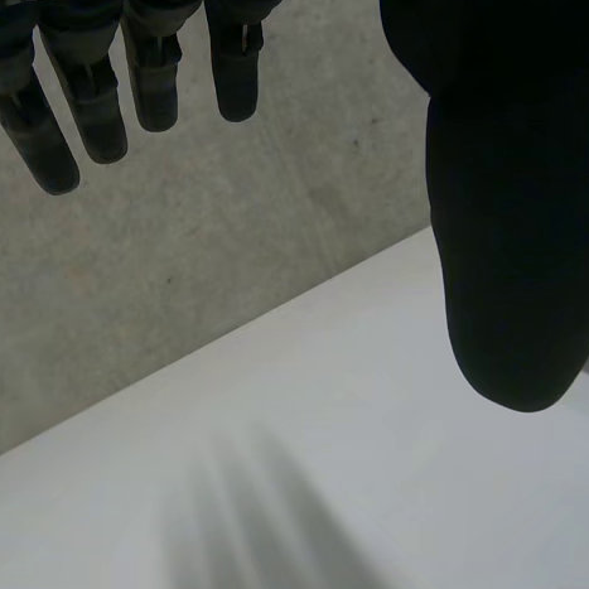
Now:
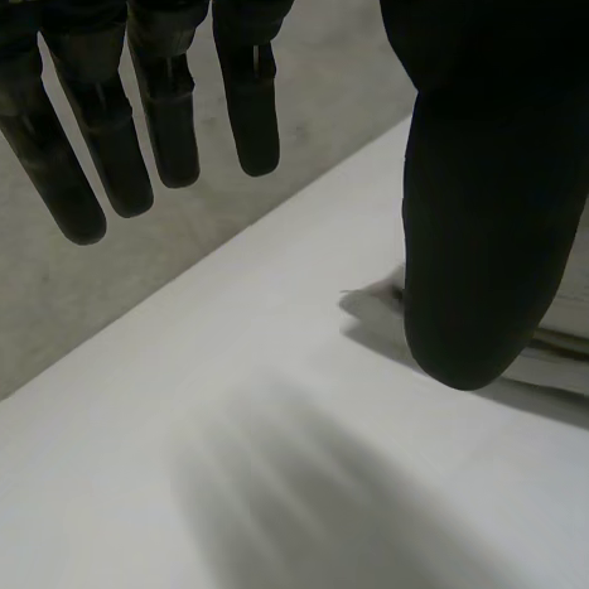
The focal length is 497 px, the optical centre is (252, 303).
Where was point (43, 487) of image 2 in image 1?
[175, 484]
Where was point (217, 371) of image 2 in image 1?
[377, 387]
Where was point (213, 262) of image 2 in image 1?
[341, 285]
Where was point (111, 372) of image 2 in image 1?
[238, 379]
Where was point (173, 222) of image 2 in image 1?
[302, 240]
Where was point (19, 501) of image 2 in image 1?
[148, 495]
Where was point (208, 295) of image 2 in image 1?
[343, 314]
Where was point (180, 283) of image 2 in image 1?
[304, 301]
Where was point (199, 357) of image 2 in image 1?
[349, 372]
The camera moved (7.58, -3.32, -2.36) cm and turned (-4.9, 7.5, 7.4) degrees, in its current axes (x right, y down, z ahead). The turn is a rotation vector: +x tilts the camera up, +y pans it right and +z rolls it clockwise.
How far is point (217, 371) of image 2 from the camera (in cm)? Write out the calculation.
Match in image 1: (377, 387)
Lens distortion: small
Without the rotation = (377, 387) rotated by (4.9, -7.5, -7.4) degrees = (316, 330)
Parallax in x = 316 − 217 = 99 px
Pixels from centre = 316 − 252 = 64 px
Depth = (focal length × move right − pixels from centre × move ahead) ÷ parallax = (497 × 7.58 − 64 × (-2.36)) ÷ 99 = (3767.26 − (-151.04)) ÷ 99 = 3918.3 ÷ 99 = 39.6 cm
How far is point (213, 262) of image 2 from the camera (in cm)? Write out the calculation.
Match in image 1: (341, 285)
Lens distortion: small
Without the rotation = (341, 285) rotated by (4.9, -7.5, -7.4) degrees = (270, 236)
Parallax in x = 270 − 213 = 57 px
Pixels from centre = 270 − 252 = 18 px
Depth = (focal length × move right − pixels from centre × move ahead) ÷ parallax = (497 × 7.58 − 18 × (-2.36)) ÷ 57 = (3767.26 − (-42.48)) ÷ 57 = 3809.74 ÷ 57 = 66.8 cm
